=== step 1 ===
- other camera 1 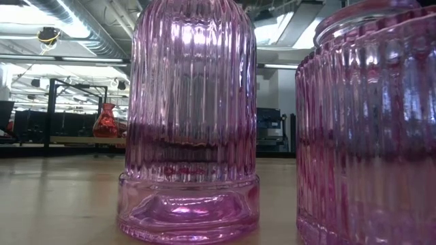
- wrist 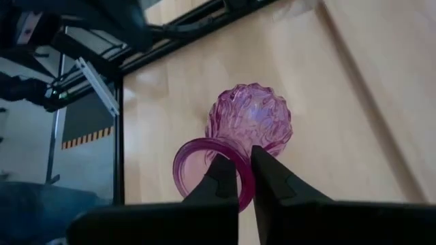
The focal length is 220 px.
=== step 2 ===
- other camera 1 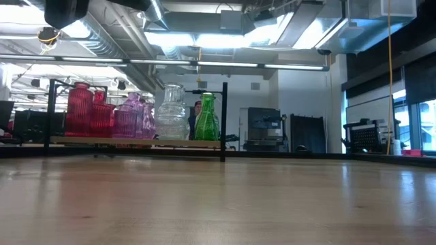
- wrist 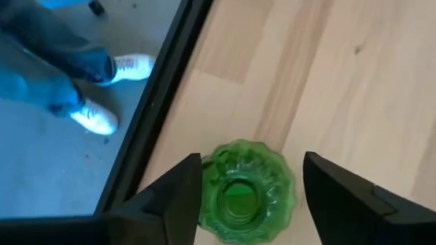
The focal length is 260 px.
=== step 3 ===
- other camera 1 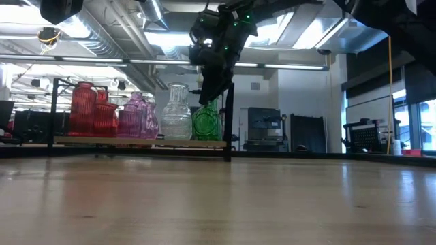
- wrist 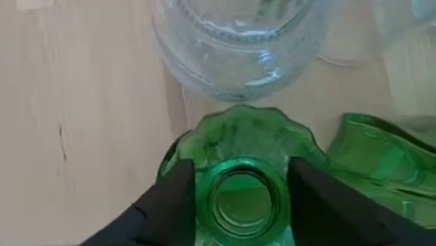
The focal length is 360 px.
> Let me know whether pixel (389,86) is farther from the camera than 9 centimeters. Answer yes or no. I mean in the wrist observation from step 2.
Yes.
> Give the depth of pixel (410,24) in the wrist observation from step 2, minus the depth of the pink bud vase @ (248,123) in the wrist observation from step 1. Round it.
7 centimeters.
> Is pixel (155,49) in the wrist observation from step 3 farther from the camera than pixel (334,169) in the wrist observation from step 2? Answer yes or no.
Yes.
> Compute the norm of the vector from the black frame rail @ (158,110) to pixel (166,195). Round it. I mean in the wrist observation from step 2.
15 centimeters.
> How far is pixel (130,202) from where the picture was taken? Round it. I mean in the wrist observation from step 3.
23 centimeters.
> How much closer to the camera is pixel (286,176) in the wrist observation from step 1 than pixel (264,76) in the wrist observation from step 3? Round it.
14 centimeters.
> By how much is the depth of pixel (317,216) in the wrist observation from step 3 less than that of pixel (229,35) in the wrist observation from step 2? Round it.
14 centimeters.
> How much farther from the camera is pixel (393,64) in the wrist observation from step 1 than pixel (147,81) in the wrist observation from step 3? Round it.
5 centimeters.
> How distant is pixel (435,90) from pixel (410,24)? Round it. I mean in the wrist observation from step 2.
6 centimeters.
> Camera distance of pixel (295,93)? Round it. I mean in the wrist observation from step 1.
37 centimeters.
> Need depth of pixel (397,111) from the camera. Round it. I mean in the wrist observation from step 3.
24 centimeters.
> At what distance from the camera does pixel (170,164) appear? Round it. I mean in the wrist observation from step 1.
44 centimeters.
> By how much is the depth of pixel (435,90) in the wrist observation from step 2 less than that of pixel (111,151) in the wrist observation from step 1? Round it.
33 centimeters.
